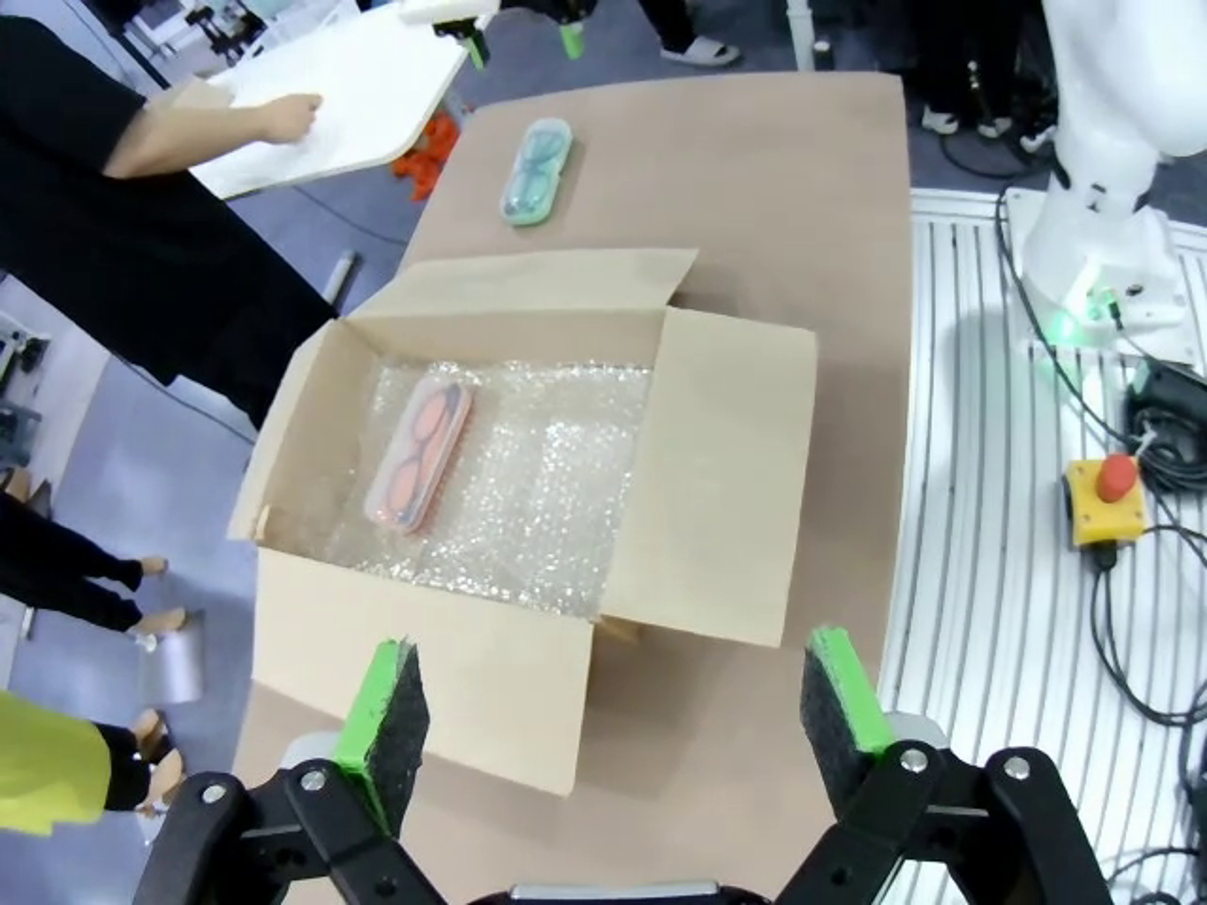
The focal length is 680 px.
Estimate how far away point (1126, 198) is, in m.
0.49
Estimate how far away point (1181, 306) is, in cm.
58.0
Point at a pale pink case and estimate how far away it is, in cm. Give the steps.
Pixel: (419, 455)
Edges: (387, 526), (451, 381)
Span in pixels = √((451 − 387)² + (526 − 381)²) = 158 px
Physical span ≈ 15.6 cm
Depth = focal length × physical span / span in pixels = 680 × 15.6 / 158 = 67.1 cm
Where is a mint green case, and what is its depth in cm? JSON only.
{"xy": [538, 170], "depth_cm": 76.6}
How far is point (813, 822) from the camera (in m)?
0.44
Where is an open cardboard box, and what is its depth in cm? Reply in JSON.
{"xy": [708, 474], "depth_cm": 47.1}
